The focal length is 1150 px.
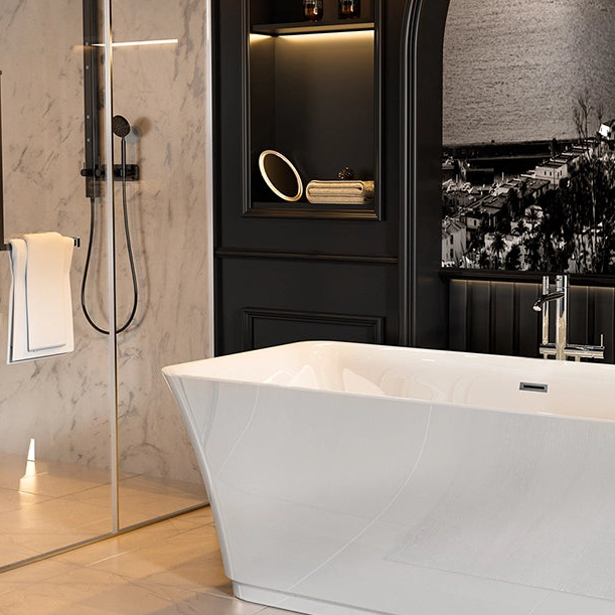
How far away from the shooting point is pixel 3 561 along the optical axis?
3.96 metres

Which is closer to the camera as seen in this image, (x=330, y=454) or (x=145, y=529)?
(x=330, y=454)

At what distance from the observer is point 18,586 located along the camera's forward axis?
3805 millimetres

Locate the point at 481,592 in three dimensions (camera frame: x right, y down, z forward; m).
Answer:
(0.47, 0.77, 3.11)

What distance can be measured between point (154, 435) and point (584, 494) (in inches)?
81.3

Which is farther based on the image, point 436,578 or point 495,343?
point 495,343

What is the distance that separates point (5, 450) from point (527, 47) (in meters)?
2.33

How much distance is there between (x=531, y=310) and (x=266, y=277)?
107cm

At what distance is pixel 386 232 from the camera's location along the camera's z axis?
4255 mm

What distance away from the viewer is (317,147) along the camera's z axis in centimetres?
467

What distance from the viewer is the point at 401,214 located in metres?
4.19

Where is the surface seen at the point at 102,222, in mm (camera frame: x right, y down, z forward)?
(-744, -307, 4213)

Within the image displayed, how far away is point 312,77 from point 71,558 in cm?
207

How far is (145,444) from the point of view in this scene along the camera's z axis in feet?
14.6

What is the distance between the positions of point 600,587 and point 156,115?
2.50 m

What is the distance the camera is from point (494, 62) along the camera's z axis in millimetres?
4269

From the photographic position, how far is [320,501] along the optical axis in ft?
10.8

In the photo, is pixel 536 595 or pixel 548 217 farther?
pixel 548 217

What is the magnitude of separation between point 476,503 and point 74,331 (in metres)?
1.73

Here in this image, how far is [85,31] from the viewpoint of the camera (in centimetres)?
409

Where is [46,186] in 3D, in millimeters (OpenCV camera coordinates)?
(-891, -414, 3979)
